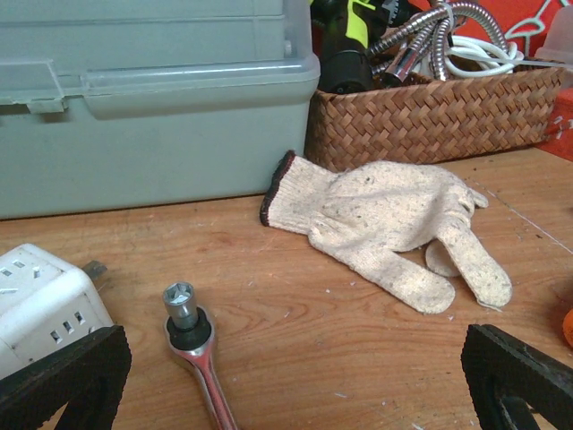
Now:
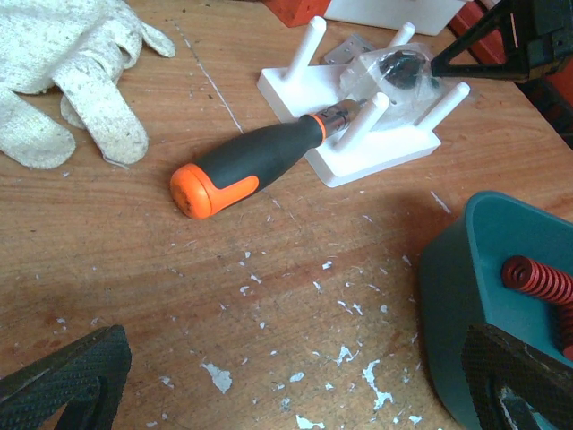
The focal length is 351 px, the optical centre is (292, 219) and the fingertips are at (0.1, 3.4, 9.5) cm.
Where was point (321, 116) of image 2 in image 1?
out of view
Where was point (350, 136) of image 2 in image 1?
out of view
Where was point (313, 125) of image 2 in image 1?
out of view
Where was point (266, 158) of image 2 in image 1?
out of view
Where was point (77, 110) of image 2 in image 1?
[455, 260]
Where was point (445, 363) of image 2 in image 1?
out of view
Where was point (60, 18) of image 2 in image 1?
[414, 192]
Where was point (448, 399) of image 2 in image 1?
out of view
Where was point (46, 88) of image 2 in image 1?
[421, 245]
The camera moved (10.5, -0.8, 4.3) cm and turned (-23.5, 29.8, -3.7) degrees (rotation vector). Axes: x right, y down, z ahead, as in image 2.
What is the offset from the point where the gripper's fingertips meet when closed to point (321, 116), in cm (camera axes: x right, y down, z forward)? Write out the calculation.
Match in image 1: out of view, so can't triangulate
Estimated depth ≈ 26.1 cm
Right of the camera = (x - centre x) * depth / focal length = (321 - 292) * 26.1 / 351 = 2.2 cm
Down from the camera = (y - centre y) * depth / focal length = (116 - 219) * 26.1 / 351 = -7.7 cm
From the fingertips = (right, down, depth) - fingertips = (2.2, -7.7, 26.1) - (0.1, 3.4, 9.5) = (2.1, -11.1, 16.6) cm
Would the fingertips close on that exact spot? no
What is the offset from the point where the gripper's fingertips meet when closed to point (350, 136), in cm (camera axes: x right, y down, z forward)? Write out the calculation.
Match in image 1: out of view, so can't triangulate
Estimated depth ≈ 26.2 cm
Right of the camera = (x - centre x) * depth / focal length = (350 - 292) * 26.2 / 351 = 4.3 cm
Down from the camera = (y - centre y) * depth / focal length = (136 - 219) * 26.2 / 351 = -6.2 cm
From the fingertips = (right, down, depth) - fingertips = (4.3, -6.2, 26.2) - (0.1, 3.4, 9.5) = (4.2, -9.6, 16.7) cm
Would the fingertips close on that exact spot? no
